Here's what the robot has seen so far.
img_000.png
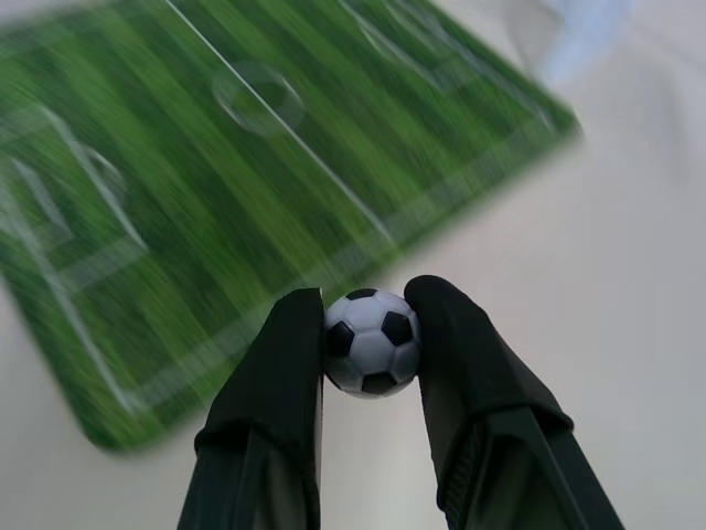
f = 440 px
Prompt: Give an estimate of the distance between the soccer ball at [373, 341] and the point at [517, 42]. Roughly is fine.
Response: 23 cm

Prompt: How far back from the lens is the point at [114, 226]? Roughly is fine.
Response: 16 cm

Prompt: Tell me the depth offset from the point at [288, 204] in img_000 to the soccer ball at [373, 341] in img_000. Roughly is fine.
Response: -9 cm

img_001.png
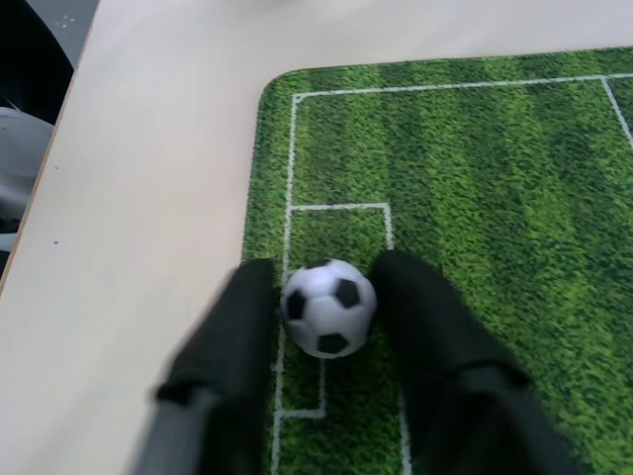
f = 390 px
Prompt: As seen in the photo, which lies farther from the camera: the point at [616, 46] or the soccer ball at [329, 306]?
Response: The point at [616, 46]

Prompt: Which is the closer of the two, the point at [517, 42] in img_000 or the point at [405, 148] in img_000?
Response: The point at [405, 148] in img_000

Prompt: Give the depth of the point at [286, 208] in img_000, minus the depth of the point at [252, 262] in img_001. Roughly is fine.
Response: 8 cm

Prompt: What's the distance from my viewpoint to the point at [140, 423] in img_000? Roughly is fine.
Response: 13 cm

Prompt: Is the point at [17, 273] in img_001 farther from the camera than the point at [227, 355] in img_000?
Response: No

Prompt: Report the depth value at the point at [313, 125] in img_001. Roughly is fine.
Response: 13 cm

